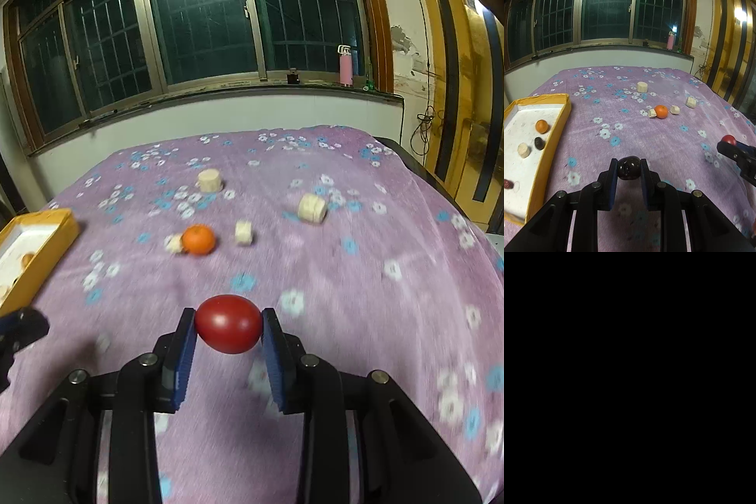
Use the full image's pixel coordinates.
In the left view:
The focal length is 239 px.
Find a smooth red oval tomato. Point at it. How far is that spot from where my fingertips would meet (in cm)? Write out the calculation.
Where the fingertips would meet: at (228, 321), depth ≈ 12.9 cm
Smooth red oval tomato: at (229, 324), depth ≈ 9.6 cm
Ahead = object depth − fingertip depth = 9.6 − 12.9 = -3.3 cm
Right of the fingertips ≈ 0.0 cm
Down from the fingertips ≈ -0.8 cm
Straight-line distance = √(ahead² + right² + down²) = √((-3.3)² + 0.0² + (-0.8)²) = 3.4 cm
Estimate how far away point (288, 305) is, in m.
0.195
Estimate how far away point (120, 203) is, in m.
0.394
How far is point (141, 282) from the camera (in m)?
0.240
